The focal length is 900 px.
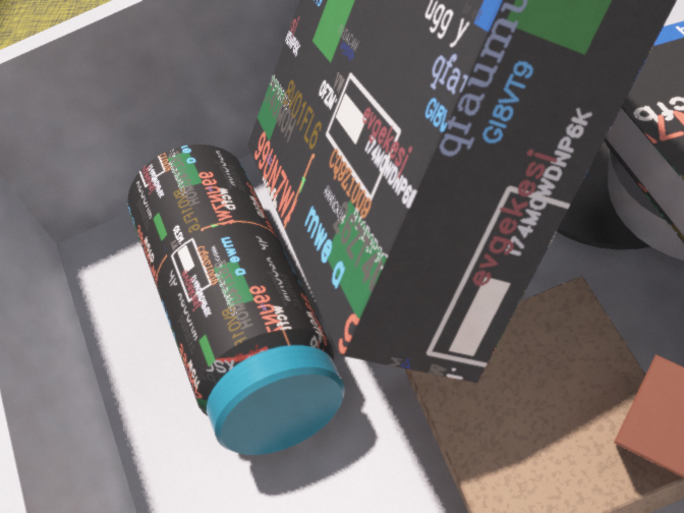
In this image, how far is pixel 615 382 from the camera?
355mm

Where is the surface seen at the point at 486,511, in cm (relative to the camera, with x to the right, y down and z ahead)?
(5.4, 9.6, 33.7)

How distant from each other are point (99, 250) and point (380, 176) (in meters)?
0.233

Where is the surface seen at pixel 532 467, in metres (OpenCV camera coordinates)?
(0.073, 0.081, 0.343)

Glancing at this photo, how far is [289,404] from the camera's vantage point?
1.176 feet

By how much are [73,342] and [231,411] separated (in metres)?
0.117

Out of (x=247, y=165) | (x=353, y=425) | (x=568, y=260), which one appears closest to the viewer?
(x=353, y=425)

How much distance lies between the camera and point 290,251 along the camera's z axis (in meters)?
0.454

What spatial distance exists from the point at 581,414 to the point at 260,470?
0.139m

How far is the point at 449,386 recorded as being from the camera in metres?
0.369

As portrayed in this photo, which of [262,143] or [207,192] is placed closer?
[207,192]

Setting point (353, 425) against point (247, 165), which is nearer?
point (353, 425)

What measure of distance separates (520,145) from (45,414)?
198 mm

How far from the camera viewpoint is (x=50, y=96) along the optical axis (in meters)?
0.419

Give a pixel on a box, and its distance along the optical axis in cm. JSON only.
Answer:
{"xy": [548, 416], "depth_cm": 35.3}

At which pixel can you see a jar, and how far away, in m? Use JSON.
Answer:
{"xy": [233, 302], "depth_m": 0.364}

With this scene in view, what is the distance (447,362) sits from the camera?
30.6 cm

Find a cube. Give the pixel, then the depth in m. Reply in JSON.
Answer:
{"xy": [683, 421], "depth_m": 0.304}

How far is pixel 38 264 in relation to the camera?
429 millimetres

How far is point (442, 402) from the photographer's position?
36.5 centimetres
